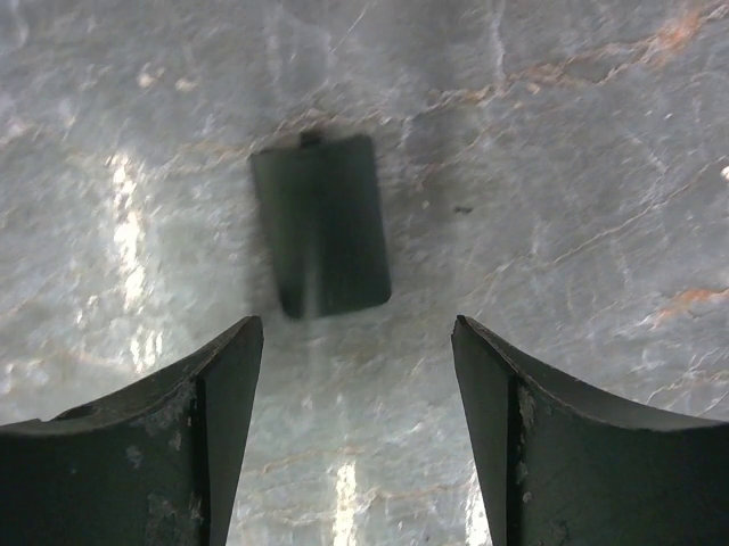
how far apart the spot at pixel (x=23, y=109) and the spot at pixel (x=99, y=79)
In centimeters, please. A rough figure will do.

Around 2 centimetres.

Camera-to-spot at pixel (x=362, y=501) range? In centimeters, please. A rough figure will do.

Around 19 centimetres.

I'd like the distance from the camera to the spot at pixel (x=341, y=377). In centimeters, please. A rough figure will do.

Around 17 centimetres.

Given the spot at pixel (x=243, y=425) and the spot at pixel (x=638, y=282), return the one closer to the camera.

The spot at pixel (x=243, y=425).

